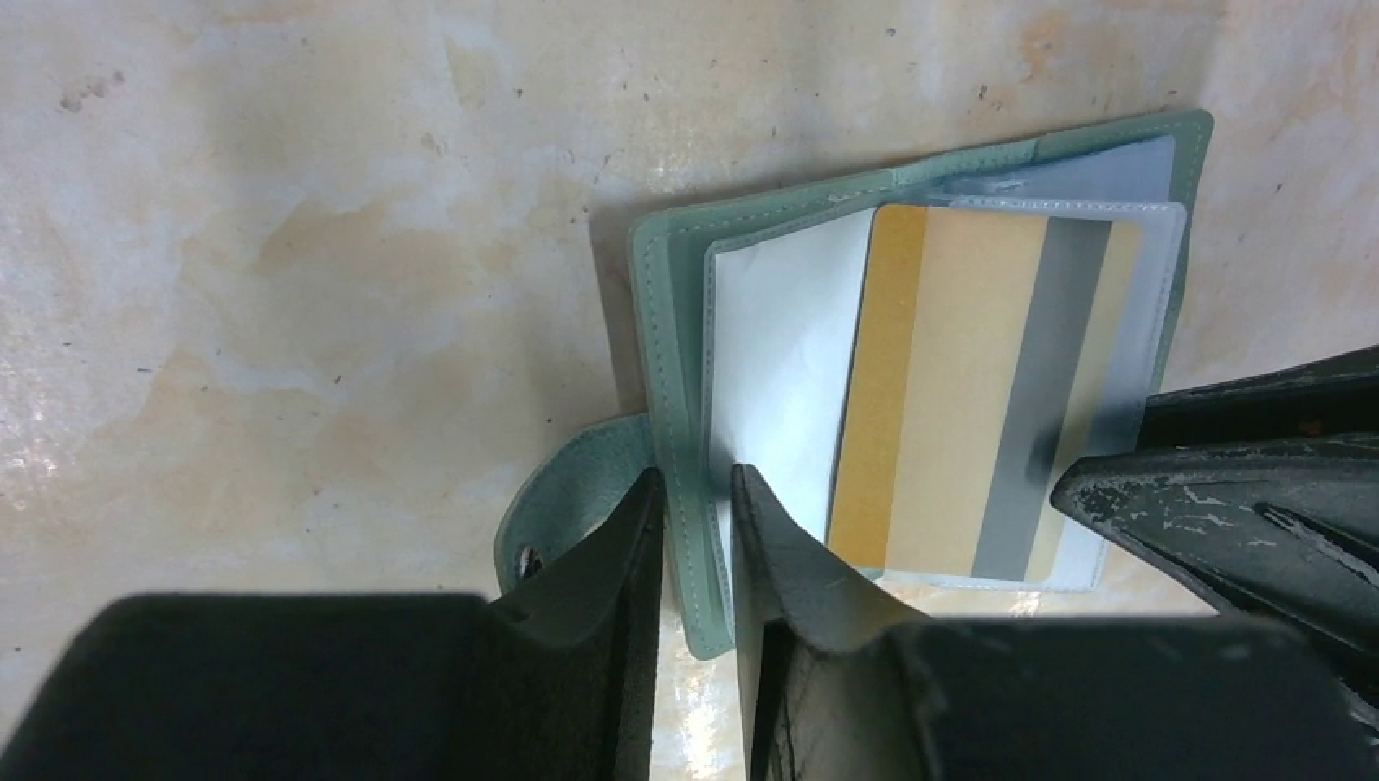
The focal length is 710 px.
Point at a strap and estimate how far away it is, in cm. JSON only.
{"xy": [576, 487], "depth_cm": 14.7}
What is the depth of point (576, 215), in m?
0.130
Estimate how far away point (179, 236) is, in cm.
10.7
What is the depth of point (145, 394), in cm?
11.2
